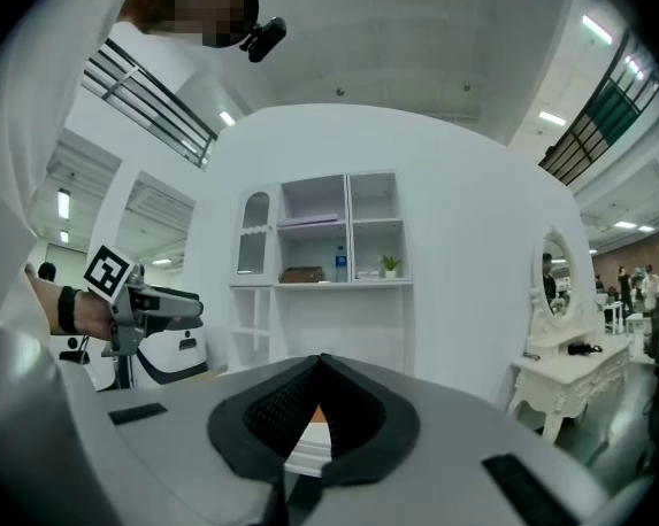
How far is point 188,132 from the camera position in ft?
5.559

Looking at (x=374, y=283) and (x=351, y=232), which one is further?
(x=351, y=232)

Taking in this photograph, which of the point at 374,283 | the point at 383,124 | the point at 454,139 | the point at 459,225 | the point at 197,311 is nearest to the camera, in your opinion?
the point at 197,311

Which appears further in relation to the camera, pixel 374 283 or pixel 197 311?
pixel 374 283

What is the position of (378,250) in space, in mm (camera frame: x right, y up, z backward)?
(298, 73, -1022)

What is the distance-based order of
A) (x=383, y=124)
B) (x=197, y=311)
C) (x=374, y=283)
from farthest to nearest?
(x=383, y=124) > (x=374, y=283) > (x=197, y=311)

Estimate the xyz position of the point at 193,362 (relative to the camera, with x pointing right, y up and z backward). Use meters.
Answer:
(-0.978, -0.722, -0.947)

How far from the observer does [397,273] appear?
0.896m

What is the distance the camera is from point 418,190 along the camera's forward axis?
1.067 m

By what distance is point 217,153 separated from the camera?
1.905m

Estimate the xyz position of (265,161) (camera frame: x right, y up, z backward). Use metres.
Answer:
(-0.631, 1.013, -1.513)

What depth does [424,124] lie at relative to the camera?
1.197 metres

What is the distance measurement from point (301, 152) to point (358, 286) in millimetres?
1322

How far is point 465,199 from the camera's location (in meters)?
0.975

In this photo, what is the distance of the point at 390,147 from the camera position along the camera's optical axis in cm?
120.0

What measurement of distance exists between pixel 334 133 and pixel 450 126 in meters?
1.066

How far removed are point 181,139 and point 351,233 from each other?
275.4 centimetres

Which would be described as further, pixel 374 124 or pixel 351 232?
pixel 374 124

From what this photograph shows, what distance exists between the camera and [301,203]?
115.9 cm

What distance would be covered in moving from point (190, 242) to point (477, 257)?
2.557m

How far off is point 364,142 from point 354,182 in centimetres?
60.9

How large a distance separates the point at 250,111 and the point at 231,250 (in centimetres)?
369.6

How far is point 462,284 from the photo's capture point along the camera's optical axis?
88.0cm
